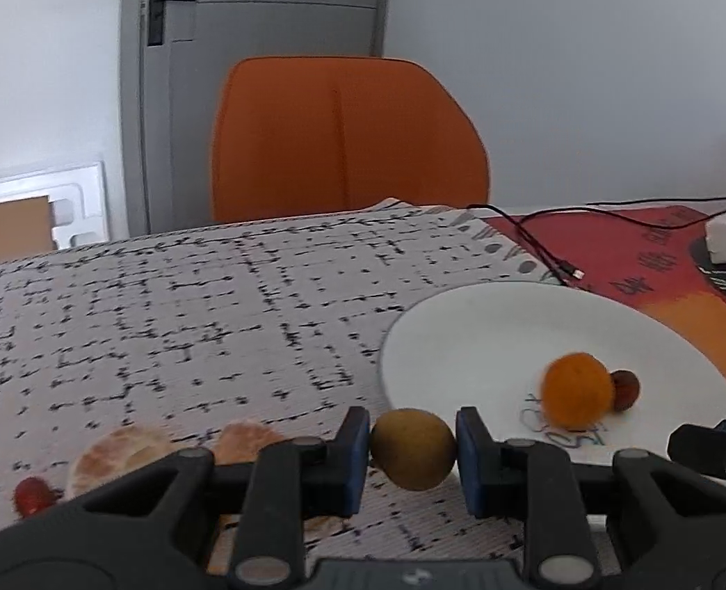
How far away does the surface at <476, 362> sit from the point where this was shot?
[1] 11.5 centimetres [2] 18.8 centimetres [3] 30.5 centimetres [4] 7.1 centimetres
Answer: [3] 30.5 centimetres
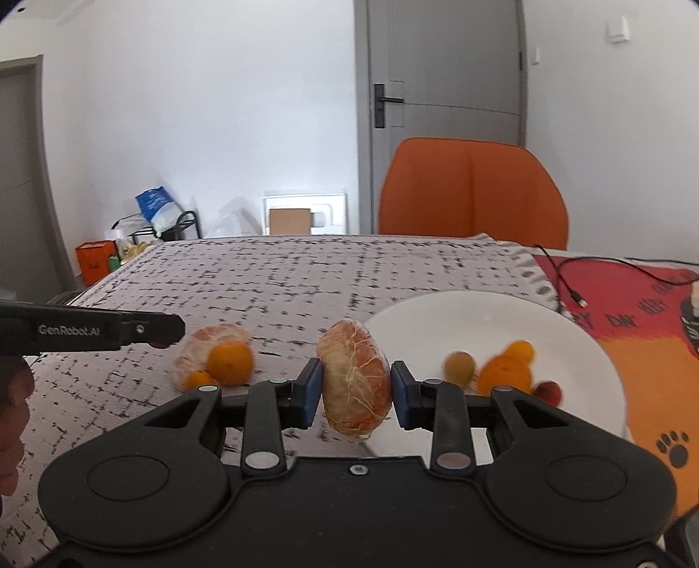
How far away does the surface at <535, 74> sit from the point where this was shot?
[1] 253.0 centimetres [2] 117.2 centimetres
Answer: [2] 117.2 centimetres
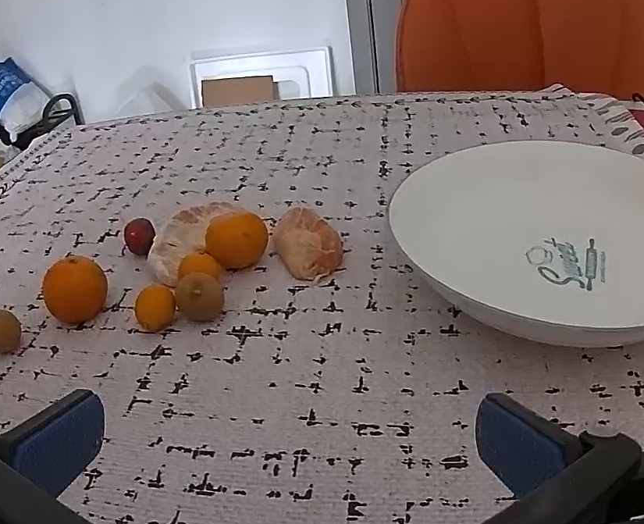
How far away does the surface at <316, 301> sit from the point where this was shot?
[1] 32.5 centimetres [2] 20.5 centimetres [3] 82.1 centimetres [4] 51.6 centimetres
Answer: [1] 32.5 centimetres
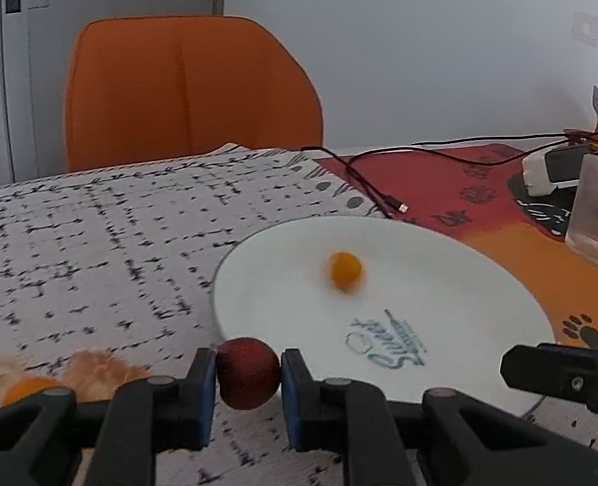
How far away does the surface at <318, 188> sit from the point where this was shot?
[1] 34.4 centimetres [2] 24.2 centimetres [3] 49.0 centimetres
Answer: [3] 49.0 centimetres
